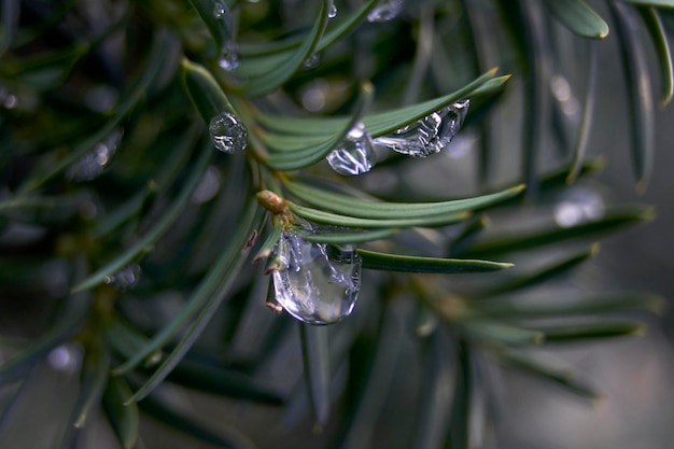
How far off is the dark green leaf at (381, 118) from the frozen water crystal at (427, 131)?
8 millimeters
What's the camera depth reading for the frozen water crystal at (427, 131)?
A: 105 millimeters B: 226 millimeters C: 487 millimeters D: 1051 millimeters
A
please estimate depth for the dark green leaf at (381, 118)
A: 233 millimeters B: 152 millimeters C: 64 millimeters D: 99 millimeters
D
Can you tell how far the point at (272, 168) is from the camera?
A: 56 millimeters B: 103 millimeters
B
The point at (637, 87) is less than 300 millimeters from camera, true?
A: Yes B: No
A
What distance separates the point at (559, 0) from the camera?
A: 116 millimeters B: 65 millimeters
A
